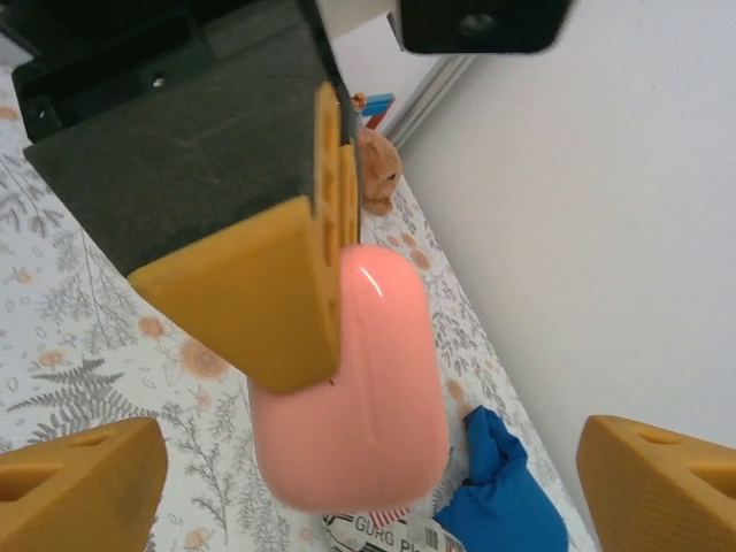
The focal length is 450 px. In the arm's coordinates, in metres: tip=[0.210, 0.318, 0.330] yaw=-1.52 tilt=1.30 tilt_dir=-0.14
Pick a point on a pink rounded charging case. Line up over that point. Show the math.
Pink rounded charging case: at (358, 392)
Spot straight below the gripper: (368, 442)
Offset right in the picture ≈ -0.006 m
Offset up in the picture ≈ 0.008 m
Picture right, in the arm's axes = (cos(yaw), sin(yaw)) = (cos(-1.52), sin(-1.52)) = (0.051, -0.999)
Picture up, in the arm's axes = (-sin(yaw), cos(yaw)) = (0.999, 0.051)
Move = offset right × picture right + offset up × picture up = -0.006 × (0.051, -0.999) + 0.008 × (0.999, 0.051) = (0.008, 0.006) m
Target = tip + move = (0.210, 0.318) + (0.008, 0.006) = (0.218, 0.324) m
Length of the move = √(0.008² + 0.006²) = 0.010 m
Lined up to begin with (within 0.02 m)? 0.010 < 0.02, so yes
